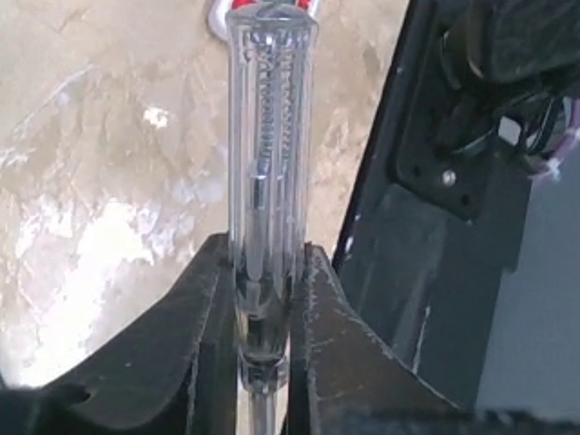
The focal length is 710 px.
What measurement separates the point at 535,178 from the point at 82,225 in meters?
0.301

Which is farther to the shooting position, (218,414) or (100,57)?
(100,57)

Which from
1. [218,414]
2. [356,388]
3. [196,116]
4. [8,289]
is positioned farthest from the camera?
[196,116]

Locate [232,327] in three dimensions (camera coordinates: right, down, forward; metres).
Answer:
(-0.010, 0.019, 0.126)

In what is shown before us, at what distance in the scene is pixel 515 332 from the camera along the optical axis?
1.449 feet

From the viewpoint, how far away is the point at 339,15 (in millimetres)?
410

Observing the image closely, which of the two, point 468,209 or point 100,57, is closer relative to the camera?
point 100,57

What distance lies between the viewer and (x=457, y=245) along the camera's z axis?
42.5cm

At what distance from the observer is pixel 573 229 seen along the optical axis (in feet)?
1.592

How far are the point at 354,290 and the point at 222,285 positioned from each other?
27.6cm

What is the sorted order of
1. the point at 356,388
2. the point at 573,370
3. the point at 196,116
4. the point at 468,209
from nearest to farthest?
1. the point at 356,388
2. the point at 196,116
3. the point at 468,209
4. the point at 573,370

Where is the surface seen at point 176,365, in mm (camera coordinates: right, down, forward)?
(-13, 17, 87)

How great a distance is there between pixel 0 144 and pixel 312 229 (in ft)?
0.531

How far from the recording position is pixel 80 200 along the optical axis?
31.8 centimetres

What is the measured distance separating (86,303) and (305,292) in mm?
223

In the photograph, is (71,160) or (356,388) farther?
(71,160)

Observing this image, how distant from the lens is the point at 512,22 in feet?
0.247

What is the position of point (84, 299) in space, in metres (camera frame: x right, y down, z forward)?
(-0.090, 0.035, 0.315)

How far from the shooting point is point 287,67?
10.2cm

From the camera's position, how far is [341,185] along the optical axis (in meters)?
0.397

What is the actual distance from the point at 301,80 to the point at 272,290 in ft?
0.118

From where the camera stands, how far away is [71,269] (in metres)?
0.314
